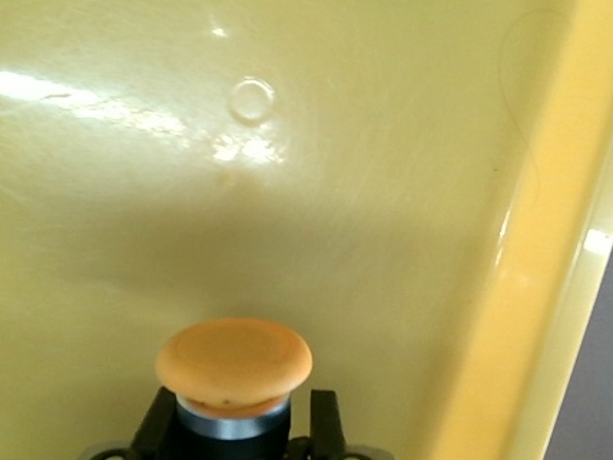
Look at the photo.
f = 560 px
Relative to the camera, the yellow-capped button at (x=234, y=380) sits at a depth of thirteen centimetres.
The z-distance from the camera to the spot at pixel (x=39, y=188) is eighteen centimetres.
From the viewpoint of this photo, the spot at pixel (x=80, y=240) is nineteen centimetres away.
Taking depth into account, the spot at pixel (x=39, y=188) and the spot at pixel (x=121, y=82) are four centimetres apart.
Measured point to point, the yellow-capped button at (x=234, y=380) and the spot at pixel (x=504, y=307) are twelve centimetres apart.
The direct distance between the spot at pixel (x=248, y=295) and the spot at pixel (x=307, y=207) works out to four centimetres.
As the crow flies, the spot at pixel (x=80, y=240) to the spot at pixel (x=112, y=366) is five centimetres.
